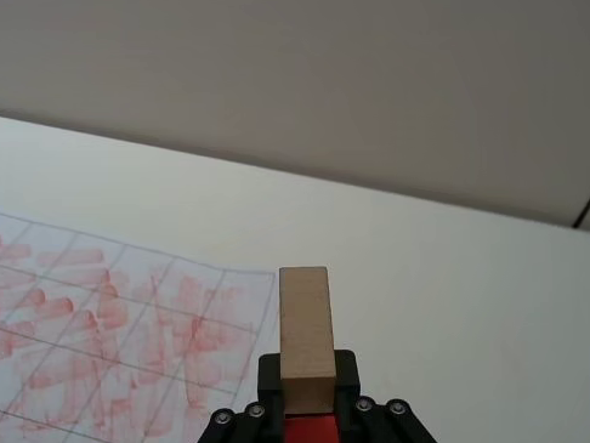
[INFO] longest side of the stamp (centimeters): 5.2
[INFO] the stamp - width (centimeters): 1.9
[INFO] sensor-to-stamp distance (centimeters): 16.9
